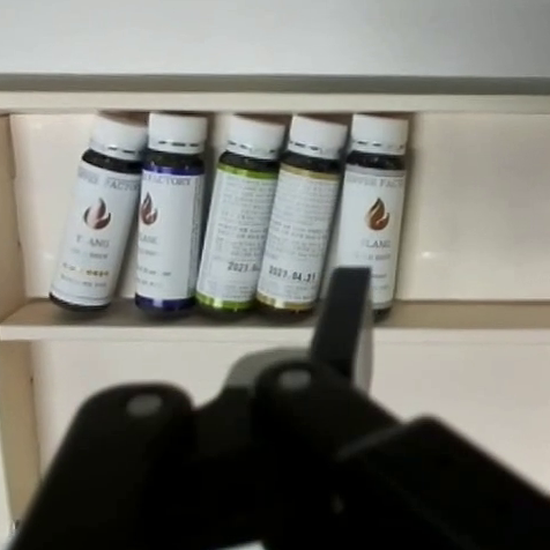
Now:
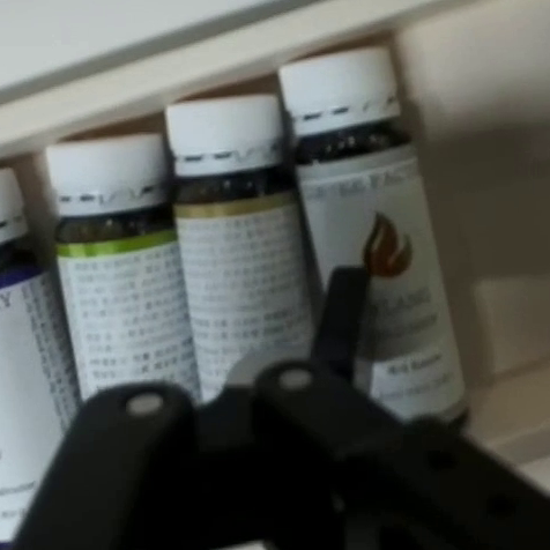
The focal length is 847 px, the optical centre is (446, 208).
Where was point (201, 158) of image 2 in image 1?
[303, 146]
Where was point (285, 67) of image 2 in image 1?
[357, 115]
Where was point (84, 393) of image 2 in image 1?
[206, 239]
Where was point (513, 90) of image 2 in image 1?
[463, 159]
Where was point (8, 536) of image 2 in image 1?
[143, 297]
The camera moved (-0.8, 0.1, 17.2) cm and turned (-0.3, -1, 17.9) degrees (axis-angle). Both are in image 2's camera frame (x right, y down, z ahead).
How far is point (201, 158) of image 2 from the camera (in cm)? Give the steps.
In image 1: (303, 146)
Lens distortion: small
With the camera's turn undone = (303, 146) rotated by (0.3, 1, -17.9) degrees = (305, 186)
Parallax in x = 305 - 201 = 104 px
Pixels from centre = 305 - 446 = -141 px
Depth = (focal length × move right - pixels from centre × move ahead) / parallax = (847 × (-0.8) - (-141) × 17.2) / 104 = (-677.6 - (-2425.2)) / 104 = 1747.6 / 104 = 16.8 cm
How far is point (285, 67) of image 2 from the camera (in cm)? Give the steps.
In image 1: (357, 115)
Lens distortion: small
With the camera's turn undone = (357, 115) rotated by (0.3, 1, -17.9) degrees = (347, 140)
Parallax in y = 140 - 67 = 73 px
Pixels from centre = 140 - 208 = -68 px
Depth = (focal length × move down - pixels from centre × move ahead) / parallax = (847 × 0.1 - (-68) × 17.2) / 73 = (84.7 - (-1169.6)) / 73 = 1254.3 / 73 = 17.2 cm
